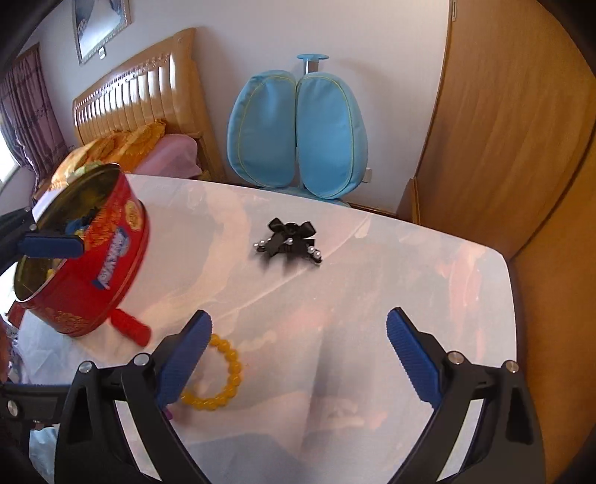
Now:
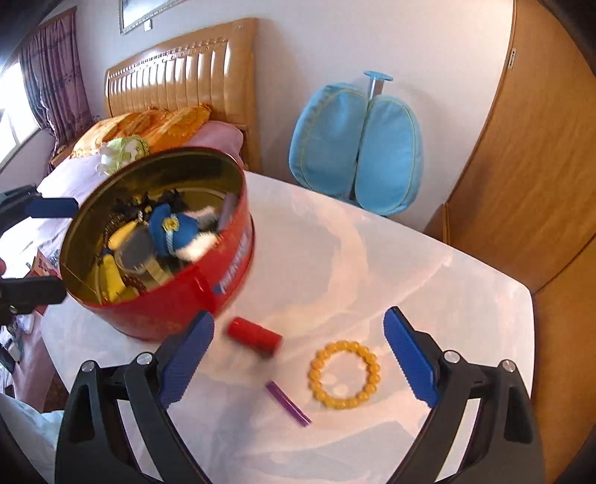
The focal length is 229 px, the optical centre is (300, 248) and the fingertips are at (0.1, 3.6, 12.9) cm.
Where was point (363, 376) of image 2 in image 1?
[225, 376]
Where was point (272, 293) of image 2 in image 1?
[154, 286]
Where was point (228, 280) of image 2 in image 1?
[108, 276]
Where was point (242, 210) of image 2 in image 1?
[109, 212]
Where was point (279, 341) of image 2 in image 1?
[148, 333]
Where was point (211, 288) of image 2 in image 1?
[92, 284]
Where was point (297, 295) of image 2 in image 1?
[173, 285]
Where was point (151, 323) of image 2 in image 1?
[58, 317]
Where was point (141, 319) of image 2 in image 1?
[51, 313]
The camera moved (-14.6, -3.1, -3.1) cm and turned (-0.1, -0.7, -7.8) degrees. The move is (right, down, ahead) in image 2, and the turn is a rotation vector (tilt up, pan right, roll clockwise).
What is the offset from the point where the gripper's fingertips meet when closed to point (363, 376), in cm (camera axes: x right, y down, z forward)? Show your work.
In image 1: (225, 376)
Lens distortion: too large to triangulate
Depth ≈ 20.7 cm
Right of the camera ≈ 6.7 cm
Down from the camera ≈ 13.5 cm
From the fingertips = (right, down, depth) - fingertips = (6.7, 13.5, 20.7) - (0.1, 3.6, 12.9) = (6.6, 9.9, 7.8) cm
Would closing now pinch that exact spot? no
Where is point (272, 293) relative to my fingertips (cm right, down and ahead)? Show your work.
In image 1: (154, 286)
Lens distortion: too large to triangulate
Depth ≈ 26.4 cm
Right of the camera ≈ -3.2 cm
Down from the camera ≈ 5.4 cm
From the fingertips = (right, down, depth) - fingertips = (-3.2, 5.4, 26.4) - (0.1, 3.6, 12.9) = (-3.3, 1.8, 13.5) cm
Would closing now pinch that exact spot? no
